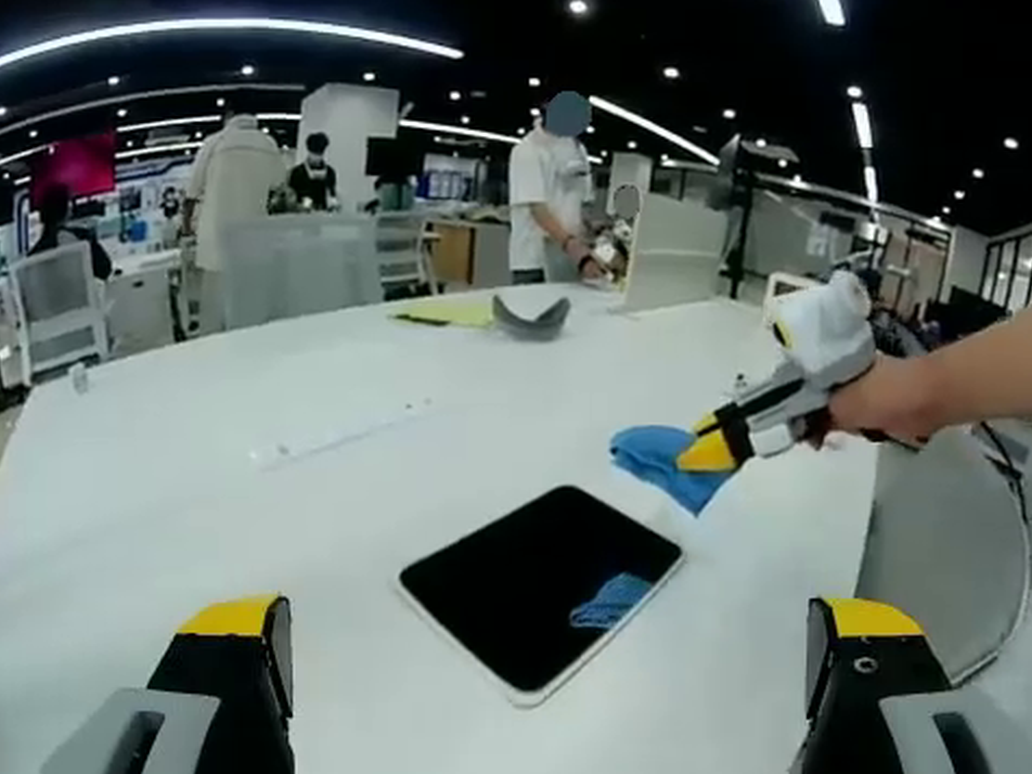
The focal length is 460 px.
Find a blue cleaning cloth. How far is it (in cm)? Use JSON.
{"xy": [645, 449], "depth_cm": 36.6}
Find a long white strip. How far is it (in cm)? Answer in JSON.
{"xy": [373, 37], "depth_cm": 322.5}
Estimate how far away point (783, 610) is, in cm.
35.6
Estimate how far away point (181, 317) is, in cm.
204.7
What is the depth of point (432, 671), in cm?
28.5
